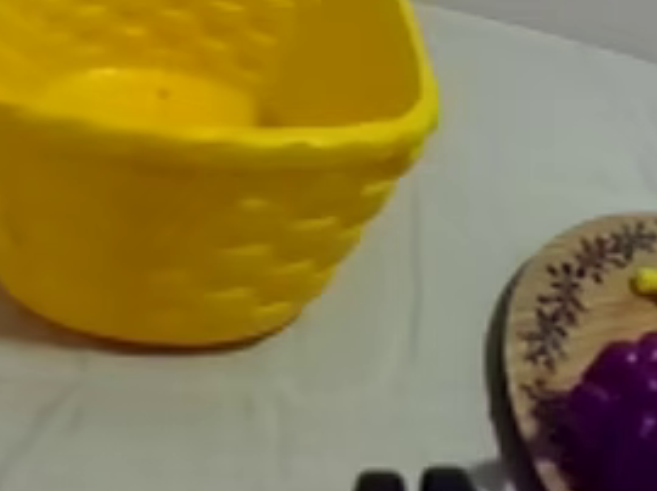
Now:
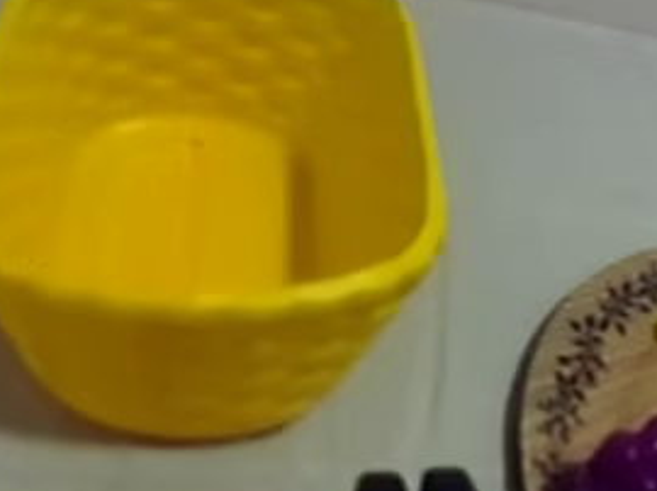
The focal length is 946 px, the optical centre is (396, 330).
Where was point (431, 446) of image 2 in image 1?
[411, 376]
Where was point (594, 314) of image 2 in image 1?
[570, 263]
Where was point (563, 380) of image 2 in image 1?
[544, 317]
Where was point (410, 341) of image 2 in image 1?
[383, 279]
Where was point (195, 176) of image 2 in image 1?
[163, 120]
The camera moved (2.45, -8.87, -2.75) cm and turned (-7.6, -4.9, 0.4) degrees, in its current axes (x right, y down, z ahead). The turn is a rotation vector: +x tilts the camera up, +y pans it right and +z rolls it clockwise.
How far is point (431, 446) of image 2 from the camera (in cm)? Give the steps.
Same point in image 1: (411, 376)
Lens distortion: small
With the camera's turn undone = (411, 376) rotated by (7.6, 4.9, -0.4) degrees = (492, 250)
Shift in y = 250 − 446 = -196 px
Pixels from centre = 250 − 330 = -80 px
Depth = (focal length × move down − pixels from centre × move ahead) ÷ shift = (946 × (-8.87) − (-80) × (-2.75)) ÷ (-196) = (-8391.02 − 220) ÷ (-196) = -8611.02 ÷ (-196) = 43.9 cm
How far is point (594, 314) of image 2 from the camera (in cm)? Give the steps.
Same point in image 1: (570, 263)
Lens distortion: small
With the camera's turn undone = (570, 263) rotated by (7.6, 4.9, -0.4) degrees = (658, 131)
Shift in y = 131 − 314 = -183 px
Pixels from centre = 131 − 330 = -199 px
Depth = (focal length × move down − pixels from centre × move ahead) ÷ shift = (946 × (-8.87) − (-199) × (-2.75)) ÷ (-183) = (-8391.02 − 547.25) ÷ (-183) = -8938.27 ÷ (-183) = 48.8 cm
